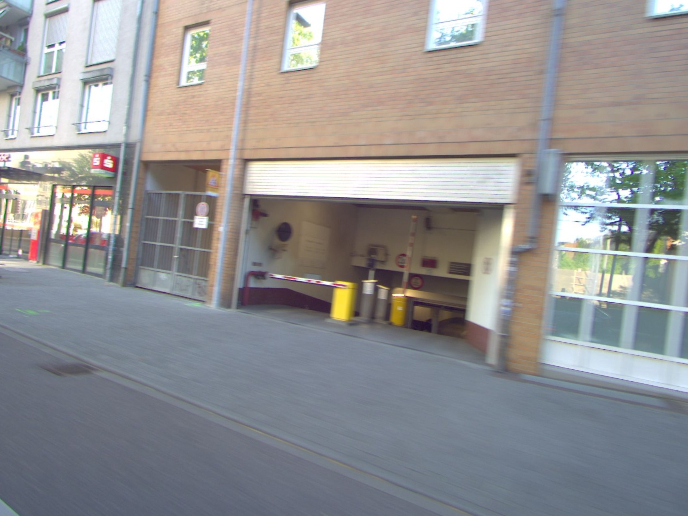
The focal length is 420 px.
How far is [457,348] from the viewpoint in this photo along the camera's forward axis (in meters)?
9.46

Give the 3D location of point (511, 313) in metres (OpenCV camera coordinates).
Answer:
(3.10, 0.99, 7.91)

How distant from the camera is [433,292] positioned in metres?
21.5

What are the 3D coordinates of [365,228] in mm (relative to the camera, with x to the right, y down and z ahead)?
(897, -1202, 18117)

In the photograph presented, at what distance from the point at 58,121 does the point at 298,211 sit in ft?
32.4

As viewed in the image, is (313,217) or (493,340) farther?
(313,217)

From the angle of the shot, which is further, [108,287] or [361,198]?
[108,287]

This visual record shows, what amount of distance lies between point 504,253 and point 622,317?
2.18m

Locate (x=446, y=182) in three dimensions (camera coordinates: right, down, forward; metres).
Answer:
(2.10, -1.50, 8.83)

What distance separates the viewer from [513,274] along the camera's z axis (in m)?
7.82

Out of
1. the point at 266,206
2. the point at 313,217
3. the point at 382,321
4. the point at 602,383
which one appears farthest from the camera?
the point at 313,217

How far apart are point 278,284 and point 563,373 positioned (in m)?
8.73

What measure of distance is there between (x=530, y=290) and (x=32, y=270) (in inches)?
579

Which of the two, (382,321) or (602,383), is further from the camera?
(382,321)

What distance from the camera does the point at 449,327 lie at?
39843 mm

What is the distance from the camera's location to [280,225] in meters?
13.5

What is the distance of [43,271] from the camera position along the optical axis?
13.7 meters

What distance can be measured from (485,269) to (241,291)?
6.51 meters

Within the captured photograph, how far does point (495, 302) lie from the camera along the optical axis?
361 inches

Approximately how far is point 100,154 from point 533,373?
1373cm

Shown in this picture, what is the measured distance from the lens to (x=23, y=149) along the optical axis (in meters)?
16.8

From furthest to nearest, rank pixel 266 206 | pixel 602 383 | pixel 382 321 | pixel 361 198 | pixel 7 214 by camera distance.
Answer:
pixel 7 214, pixel 382 321, pixel 266 206, pixel 361 198, pixel 602 383

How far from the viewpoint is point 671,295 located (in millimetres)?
7097
